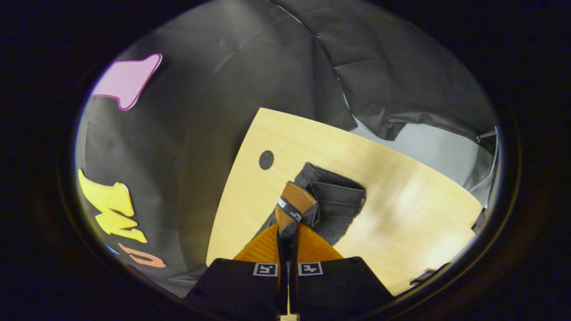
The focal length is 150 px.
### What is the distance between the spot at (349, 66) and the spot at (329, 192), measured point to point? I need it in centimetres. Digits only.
63.1

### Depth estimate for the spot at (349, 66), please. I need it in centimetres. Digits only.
45.7

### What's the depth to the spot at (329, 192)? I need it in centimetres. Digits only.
23.5

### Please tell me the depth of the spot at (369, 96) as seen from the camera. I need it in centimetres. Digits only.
63.1

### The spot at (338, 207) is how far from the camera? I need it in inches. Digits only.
9.0

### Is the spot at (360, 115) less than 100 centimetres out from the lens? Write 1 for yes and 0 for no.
1

